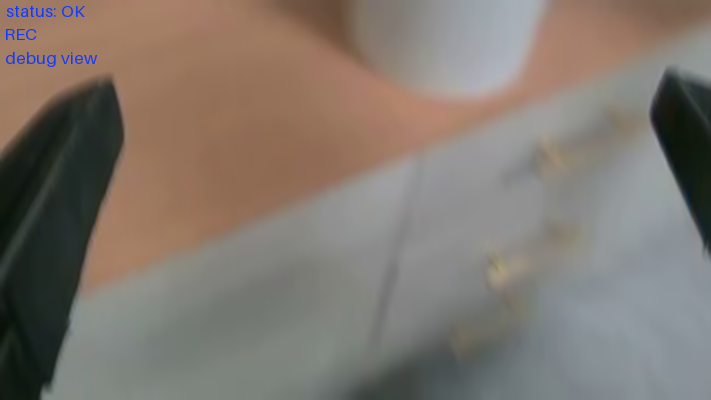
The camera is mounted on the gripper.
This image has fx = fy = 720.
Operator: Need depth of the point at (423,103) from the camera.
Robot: about 57.0 centimeters
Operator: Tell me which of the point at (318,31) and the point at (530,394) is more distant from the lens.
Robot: the point at (530,394)
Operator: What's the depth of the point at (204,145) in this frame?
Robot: about 51.6 centimeters
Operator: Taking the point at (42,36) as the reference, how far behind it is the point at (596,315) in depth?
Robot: about 79.2 centimeters
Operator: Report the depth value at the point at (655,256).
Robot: about 142.3 centimeters
